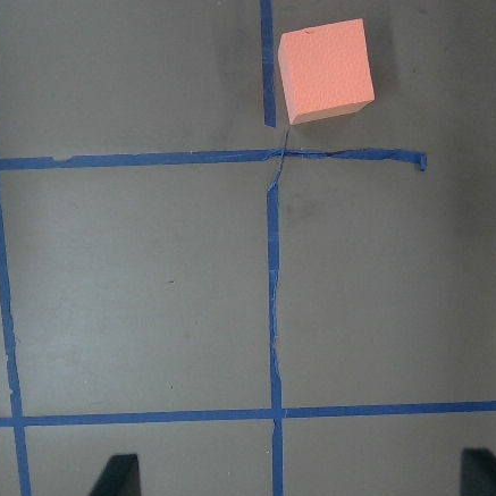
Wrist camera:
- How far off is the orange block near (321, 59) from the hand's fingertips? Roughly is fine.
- 31 cm
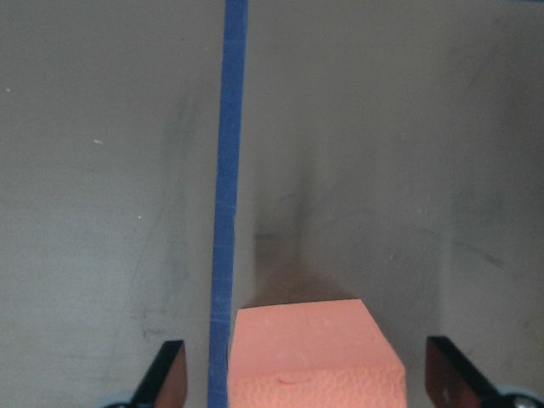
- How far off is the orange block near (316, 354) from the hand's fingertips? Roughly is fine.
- 2 cm
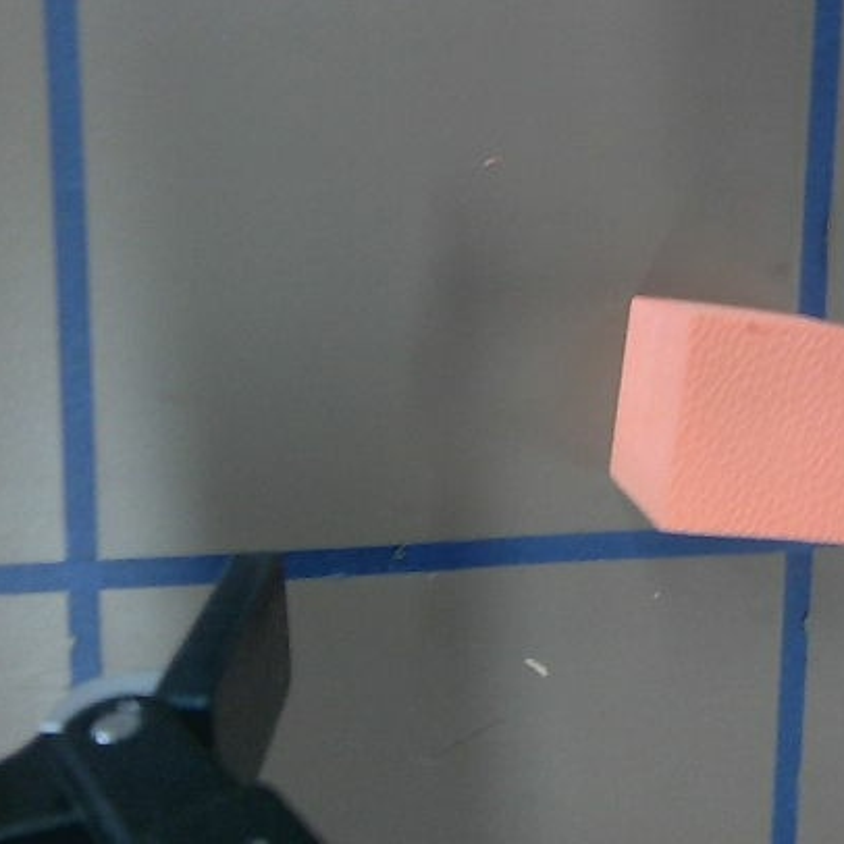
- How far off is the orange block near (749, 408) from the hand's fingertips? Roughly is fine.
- 12 cm
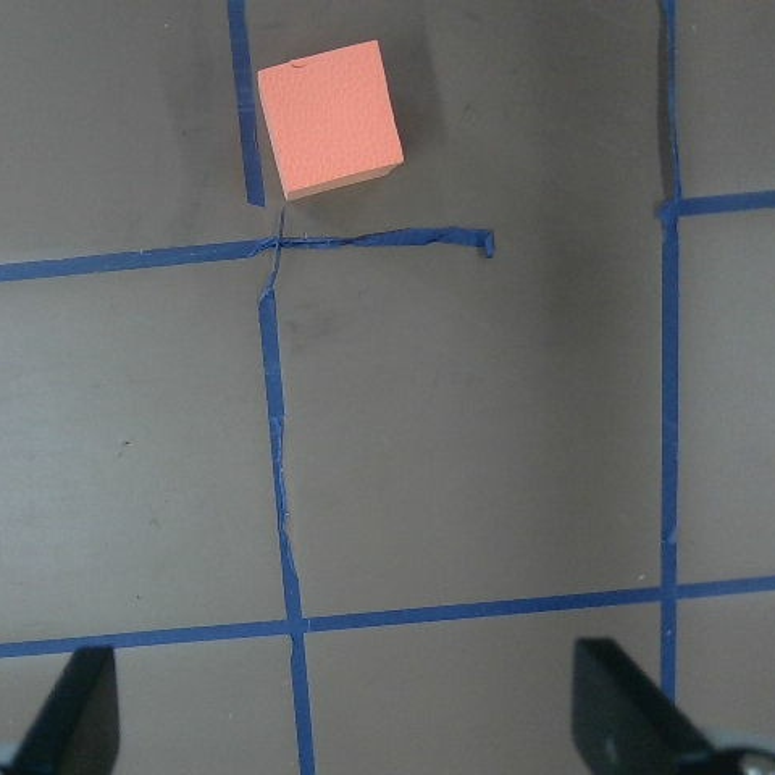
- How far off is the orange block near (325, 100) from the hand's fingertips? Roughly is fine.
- 28 cm
